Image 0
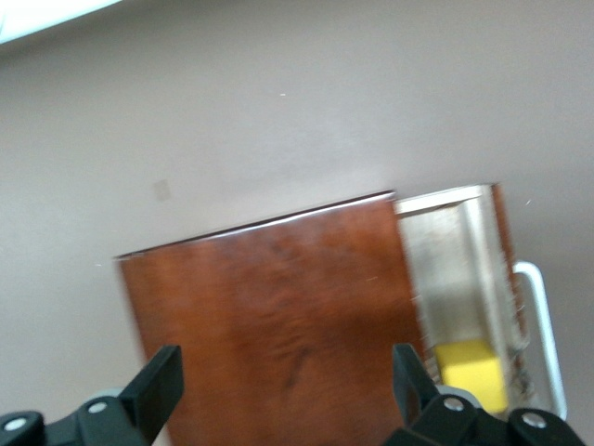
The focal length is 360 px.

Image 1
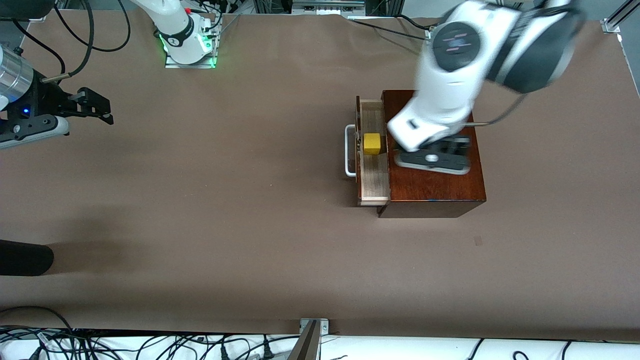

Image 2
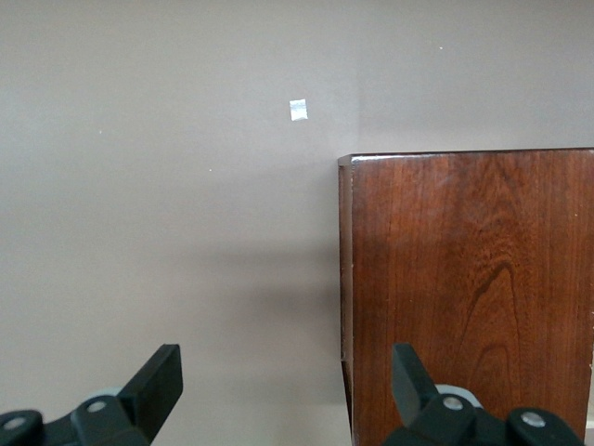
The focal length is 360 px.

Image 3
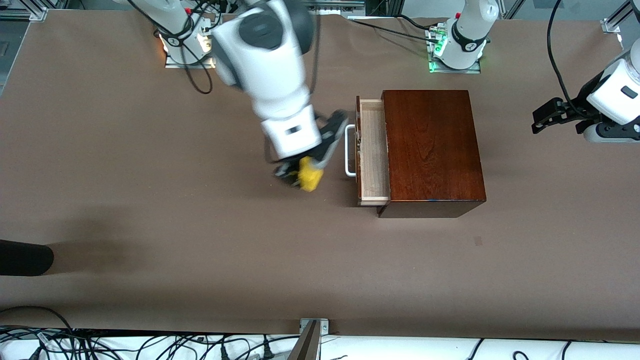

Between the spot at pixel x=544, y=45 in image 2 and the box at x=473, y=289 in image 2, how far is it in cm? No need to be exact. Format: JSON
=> {"estimate_cm": 40}
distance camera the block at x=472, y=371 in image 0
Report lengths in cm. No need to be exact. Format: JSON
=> {"estimate_cm": 34}
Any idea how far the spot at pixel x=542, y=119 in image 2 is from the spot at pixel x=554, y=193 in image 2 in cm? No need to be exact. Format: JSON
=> {"estimate_cm": 25}
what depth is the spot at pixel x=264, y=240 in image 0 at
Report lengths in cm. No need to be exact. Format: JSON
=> {"estimate_cm": 30}
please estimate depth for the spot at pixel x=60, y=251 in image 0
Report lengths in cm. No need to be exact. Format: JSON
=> {"estimate_cm": 58}
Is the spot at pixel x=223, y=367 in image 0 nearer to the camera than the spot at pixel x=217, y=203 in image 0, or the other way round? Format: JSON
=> {"estimate": "spot at pixel x=223, y=367 in image 0"}
